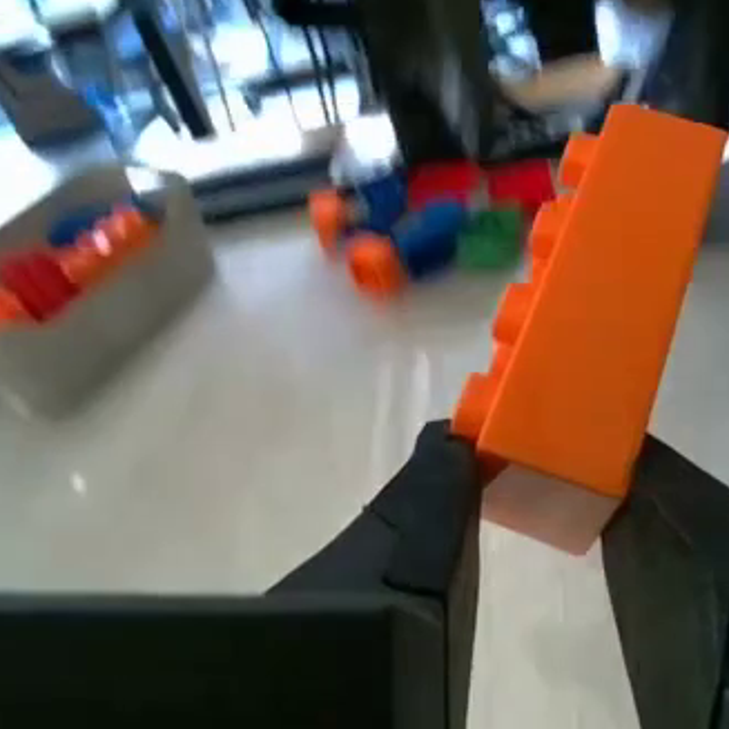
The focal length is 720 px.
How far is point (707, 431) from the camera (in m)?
0.348
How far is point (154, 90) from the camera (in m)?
2.776
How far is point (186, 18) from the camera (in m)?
2.261
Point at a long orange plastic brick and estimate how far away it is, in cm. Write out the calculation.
Pixel: (556, 409)
Opposite edges: (534, 273), (677, 316)
Size in pixels = √((677 - 534)² + (316 - 273)²) = 149 px
Physical size ≈ 1.9 cm
Distance = focal length × physical size / size in pixels = 720 × 1.9 / 149 = 9.2 cm
